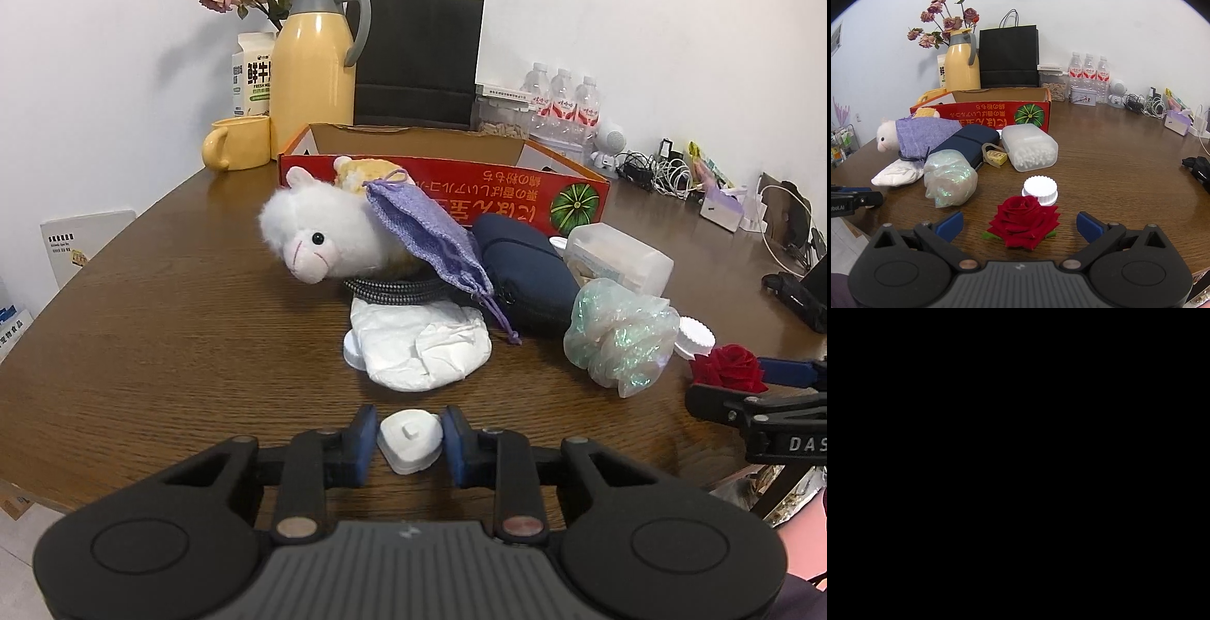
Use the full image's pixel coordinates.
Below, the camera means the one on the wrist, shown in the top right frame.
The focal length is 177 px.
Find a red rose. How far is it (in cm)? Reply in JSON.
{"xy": [1024, 220], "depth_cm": 13.5}
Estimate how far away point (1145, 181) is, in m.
0.223
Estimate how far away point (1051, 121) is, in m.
0.433
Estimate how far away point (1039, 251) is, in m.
0.144
